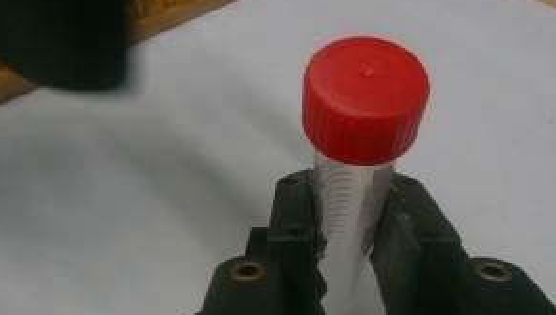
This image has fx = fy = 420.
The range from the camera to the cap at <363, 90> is 0.056 m.
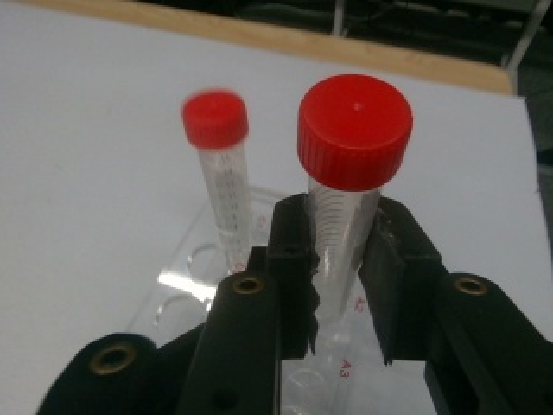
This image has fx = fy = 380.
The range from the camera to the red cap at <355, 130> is 0.052 m.
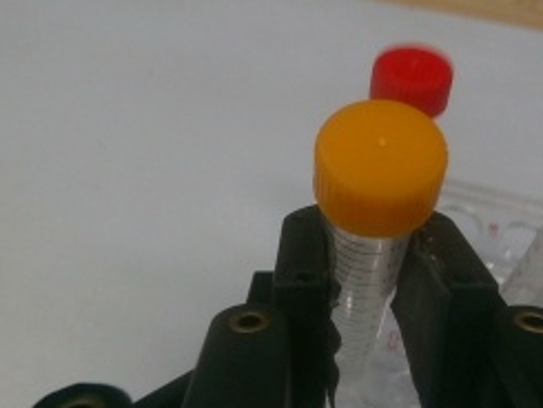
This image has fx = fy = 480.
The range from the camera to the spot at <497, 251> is 0.229 m.
